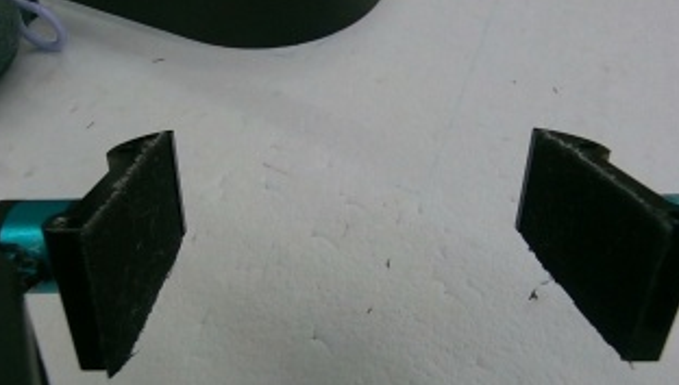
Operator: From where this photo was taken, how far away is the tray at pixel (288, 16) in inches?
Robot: 9.0
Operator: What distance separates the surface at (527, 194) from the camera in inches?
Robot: 4.4
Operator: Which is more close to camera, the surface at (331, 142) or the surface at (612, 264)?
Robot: surface at (612, 264)
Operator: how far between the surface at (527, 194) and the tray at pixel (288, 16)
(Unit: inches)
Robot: 6.4
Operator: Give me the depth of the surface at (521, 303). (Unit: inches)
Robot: 6.6
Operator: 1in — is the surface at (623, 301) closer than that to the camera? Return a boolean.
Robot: false
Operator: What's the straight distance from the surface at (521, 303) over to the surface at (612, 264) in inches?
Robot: 3.4
